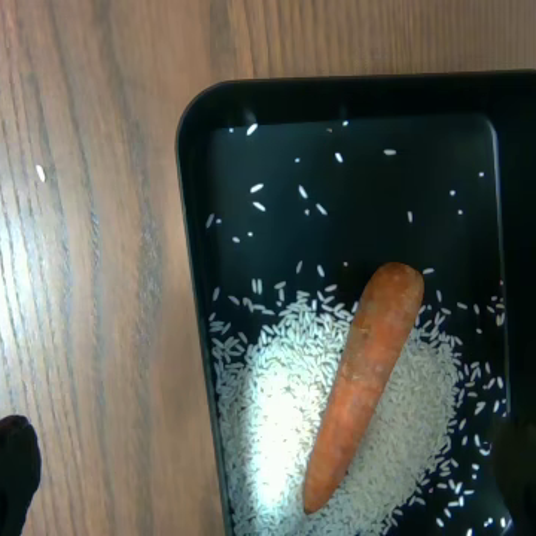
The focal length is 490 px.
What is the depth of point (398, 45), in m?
0.25
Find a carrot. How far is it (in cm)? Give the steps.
Location: (387, 310)
Opposite edges: (335, 381), (379, 397)
Span in pixels = sqrt((379 - 335)**2 + (397 - 381)**2) = 47 px
Actual span ~ 2.1 cm
Distance = focal length * actual span / span in pixels = 490 * 2.1 / 47 = 21.9 cm
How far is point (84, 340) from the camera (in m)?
0.22
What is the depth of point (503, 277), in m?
0.27
